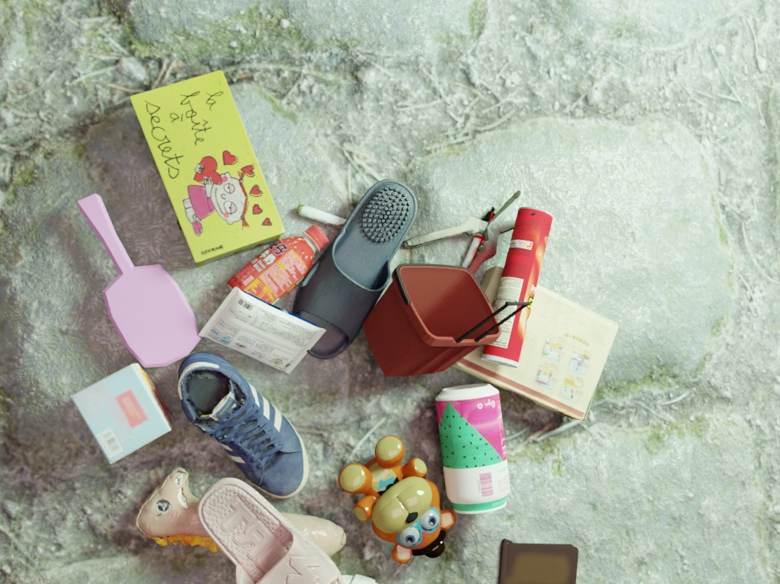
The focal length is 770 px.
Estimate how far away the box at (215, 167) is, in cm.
98.5
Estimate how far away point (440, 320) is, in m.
0.916
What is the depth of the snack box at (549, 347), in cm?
110.9
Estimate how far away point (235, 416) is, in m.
0.919
